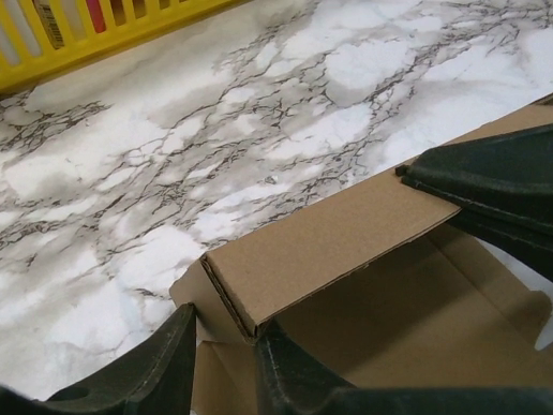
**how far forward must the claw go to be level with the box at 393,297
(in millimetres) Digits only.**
32

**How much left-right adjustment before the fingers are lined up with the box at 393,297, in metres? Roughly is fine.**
0.08 right

